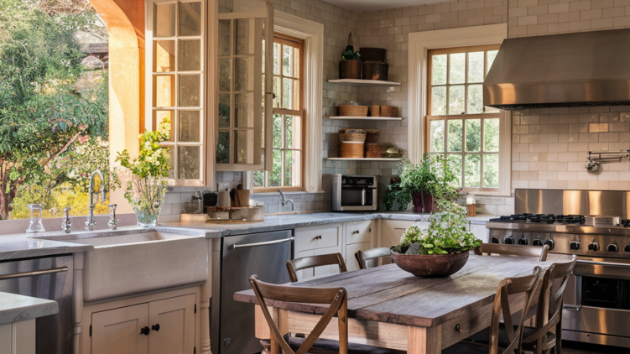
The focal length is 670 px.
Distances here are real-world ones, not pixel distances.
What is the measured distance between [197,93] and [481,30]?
295cm

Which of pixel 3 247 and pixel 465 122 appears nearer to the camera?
pixel 3 247

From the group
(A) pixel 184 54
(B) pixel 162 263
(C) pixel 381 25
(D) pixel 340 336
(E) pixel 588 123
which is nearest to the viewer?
(D) pixel 340 336

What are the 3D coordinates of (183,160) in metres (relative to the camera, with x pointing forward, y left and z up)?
(4.77, 0.93, 0.11)

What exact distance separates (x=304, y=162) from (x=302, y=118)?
412 mm

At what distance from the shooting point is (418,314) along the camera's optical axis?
2431mm

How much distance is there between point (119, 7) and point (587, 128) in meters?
3.88

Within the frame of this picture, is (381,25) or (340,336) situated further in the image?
(381,25)

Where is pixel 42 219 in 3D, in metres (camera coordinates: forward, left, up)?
(4.27, 1.71, -0.27)

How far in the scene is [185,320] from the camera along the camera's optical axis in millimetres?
4164

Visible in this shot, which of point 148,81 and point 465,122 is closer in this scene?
point 148,81

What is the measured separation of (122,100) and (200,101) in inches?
27.3

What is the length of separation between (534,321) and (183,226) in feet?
7.73

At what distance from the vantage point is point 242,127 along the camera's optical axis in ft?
16.3

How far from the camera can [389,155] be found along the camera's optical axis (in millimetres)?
6667

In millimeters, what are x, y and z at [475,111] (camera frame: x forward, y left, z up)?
(6474, -1542, 634)

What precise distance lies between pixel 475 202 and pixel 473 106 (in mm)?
960

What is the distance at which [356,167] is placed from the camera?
7089 mm

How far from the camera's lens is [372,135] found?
6755 millimetres

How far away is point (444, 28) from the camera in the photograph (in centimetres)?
653

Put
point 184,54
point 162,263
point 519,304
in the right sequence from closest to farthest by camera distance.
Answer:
point 519,304 → point 162,263 → point 184,54

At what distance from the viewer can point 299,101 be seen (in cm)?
638

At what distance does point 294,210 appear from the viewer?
6.16 metres
